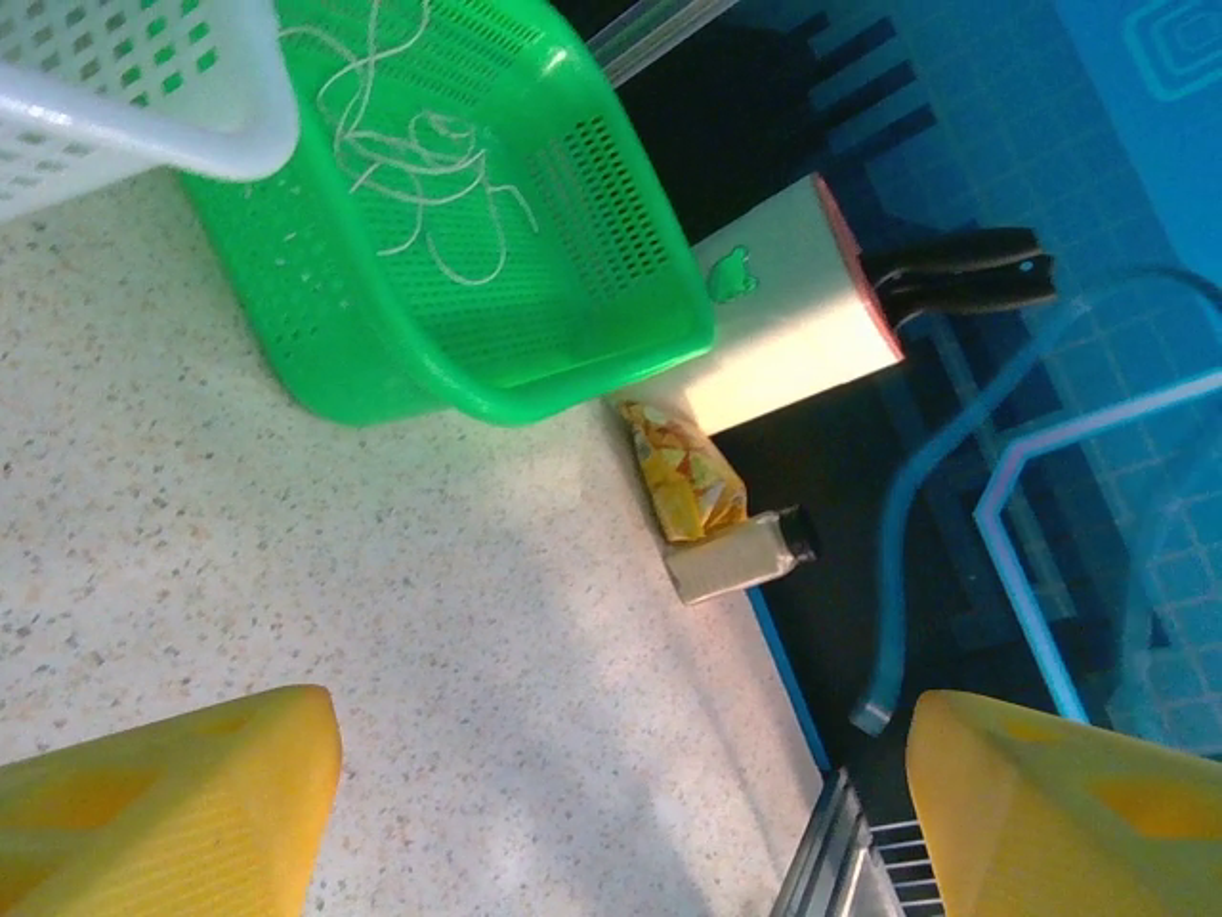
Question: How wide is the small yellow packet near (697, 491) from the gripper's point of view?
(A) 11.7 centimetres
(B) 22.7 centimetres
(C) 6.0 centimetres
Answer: C

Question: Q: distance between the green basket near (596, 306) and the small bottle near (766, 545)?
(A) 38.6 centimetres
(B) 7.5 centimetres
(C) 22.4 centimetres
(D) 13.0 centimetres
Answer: C

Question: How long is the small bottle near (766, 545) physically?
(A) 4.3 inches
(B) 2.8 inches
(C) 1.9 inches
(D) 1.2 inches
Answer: A

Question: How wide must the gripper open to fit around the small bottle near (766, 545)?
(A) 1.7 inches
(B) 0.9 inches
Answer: A

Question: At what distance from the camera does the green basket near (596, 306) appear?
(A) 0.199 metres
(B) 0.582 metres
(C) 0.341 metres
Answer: B

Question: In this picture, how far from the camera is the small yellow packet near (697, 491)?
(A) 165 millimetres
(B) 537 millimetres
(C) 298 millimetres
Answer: B

